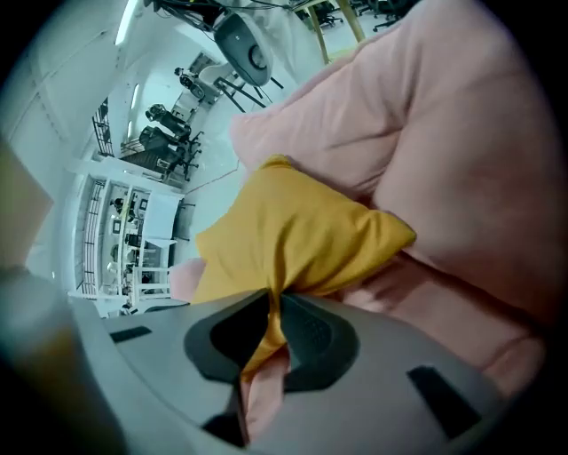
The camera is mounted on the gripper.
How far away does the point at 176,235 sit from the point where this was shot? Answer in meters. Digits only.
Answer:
2.17
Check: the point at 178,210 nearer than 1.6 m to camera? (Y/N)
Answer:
N
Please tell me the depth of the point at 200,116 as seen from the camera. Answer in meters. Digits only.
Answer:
2.69
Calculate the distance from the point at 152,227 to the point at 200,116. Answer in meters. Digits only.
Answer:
3.30
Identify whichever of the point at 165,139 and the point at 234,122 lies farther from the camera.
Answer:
point at 165,139
